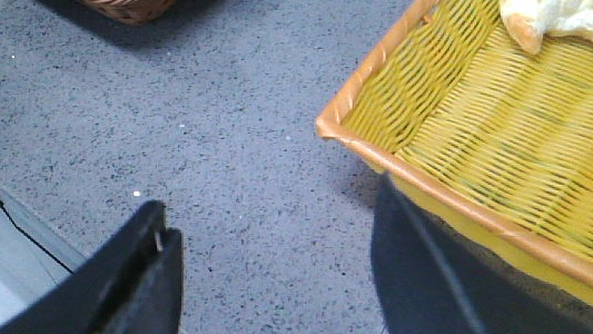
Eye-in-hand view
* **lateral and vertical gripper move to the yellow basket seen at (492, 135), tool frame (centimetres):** right 15.5, down 9.6
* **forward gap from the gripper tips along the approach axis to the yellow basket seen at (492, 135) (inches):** 9.9
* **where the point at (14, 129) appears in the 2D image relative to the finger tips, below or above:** above
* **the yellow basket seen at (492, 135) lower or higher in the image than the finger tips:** higher
